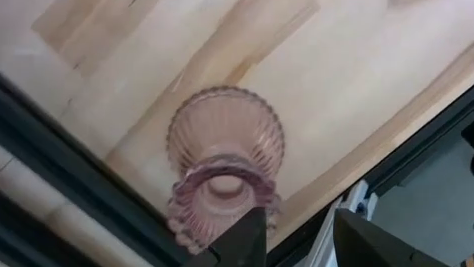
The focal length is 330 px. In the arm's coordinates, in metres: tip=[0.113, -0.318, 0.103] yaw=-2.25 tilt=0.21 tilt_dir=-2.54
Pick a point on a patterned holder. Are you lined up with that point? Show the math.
Patterned holder: at (225, 137)
Spot straight below the gripper: (255, 129)
Offset right in the picture ≈ -0.019 m
Offset up in the picture ≈ -0.004 m
Picture right, in the arm's axes = (cos(yaw), sin(yaw)) = (cos(-2.25), sin(-2.25)) = (-0.628, -0.778)
Picture up, in the arm's axes = (-sin(yaw), cos(yaw)) = (0.778, -0.628)
Move = offset right × picture right + offset up × picture up = -0.019 × (-0.628, -0.778) + (-0.004) × (0.778, -0.628) = (0.009, 0.017) m
Goal = tip + move = (0.113, -0.318) + (0.009, 0.017) = (0.122, -0.301) m
Length of the move = √(0.009² + 0.017²) = 0.019 m
Lined up (within 0.02 m)? 0.019 < 0.02, so yes
